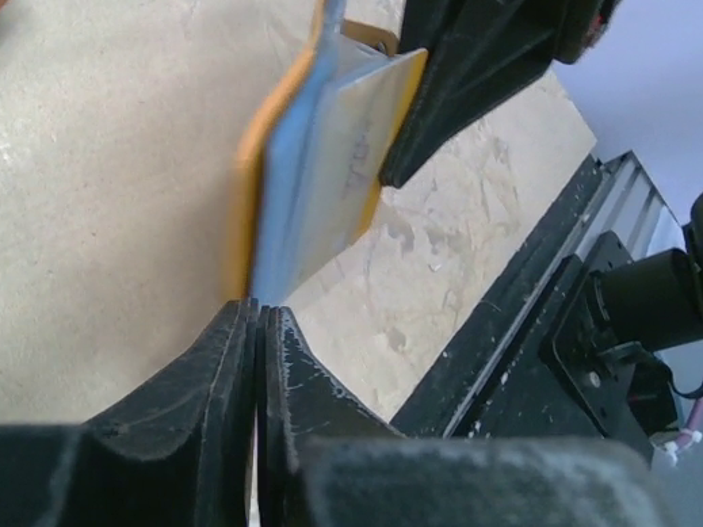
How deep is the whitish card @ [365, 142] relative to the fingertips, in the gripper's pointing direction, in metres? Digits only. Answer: 0.070
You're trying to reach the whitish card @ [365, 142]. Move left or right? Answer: right
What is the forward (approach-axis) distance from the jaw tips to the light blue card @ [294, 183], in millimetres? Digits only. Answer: 37
